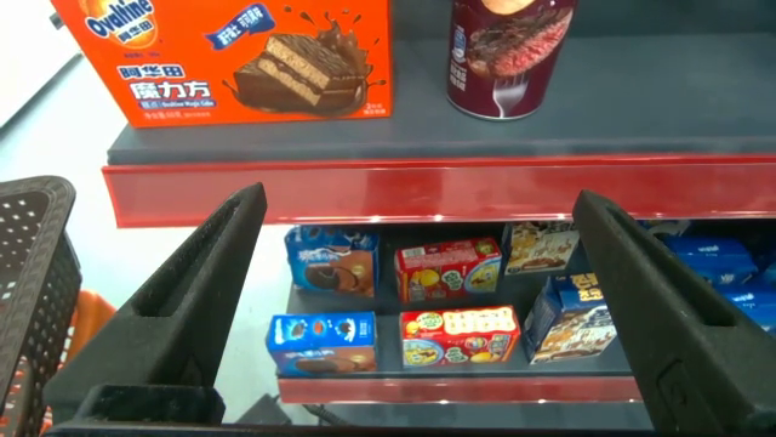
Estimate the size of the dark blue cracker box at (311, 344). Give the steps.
Actual size ≈ 13.1 cm
Edges: (267, 346), (375, 342)
Size in the image = √((375 - 267)² + (346 - 342)²) = 108 px
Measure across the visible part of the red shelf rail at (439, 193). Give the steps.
Actual size ≈ 3.8 cm
Edges: (439, 159), (440, 220)
Size in the image = √((440 - 439)² + (220 - 159)²) = 61 px
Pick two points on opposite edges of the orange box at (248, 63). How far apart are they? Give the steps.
Actual size ≈ 17.2 cm
Edges: (92, 63), (389, 63)
Size in the image = 389 - 92 = 297 px
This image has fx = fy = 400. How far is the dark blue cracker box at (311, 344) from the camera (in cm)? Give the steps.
Depth = focal length × actual size / size in the image = 400 × 13.1 / 108 = 48.5 cm
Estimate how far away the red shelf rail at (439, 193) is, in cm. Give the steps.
Depth = focal length × actual size / size in the image = 400 × 3.8 / 61 = 24.9 cm
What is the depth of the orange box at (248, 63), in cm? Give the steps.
Depth = focal length × actual size / size in the image = 400 × 17.2 / 297 = 23.2 cm
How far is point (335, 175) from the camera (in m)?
0.238
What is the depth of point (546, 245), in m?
0.577
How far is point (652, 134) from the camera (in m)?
0.237
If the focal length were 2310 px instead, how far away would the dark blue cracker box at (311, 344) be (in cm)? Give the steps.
Depth = focal length × actual size / size in the image = 2310 × 13.1 / 108 = 280.2 cm
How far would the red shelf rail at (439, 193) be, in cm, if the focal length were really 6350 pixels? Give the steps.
Depth = focal length × actual size / size in the image = 6350 × 3.8 / 61 = 395.6 cm
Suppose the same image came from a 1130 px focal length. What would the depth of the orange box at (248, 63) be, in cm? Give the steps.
Depth = focal length × actual size / size in the image = 1130 × 17.2 / 297 = 65.4 cm
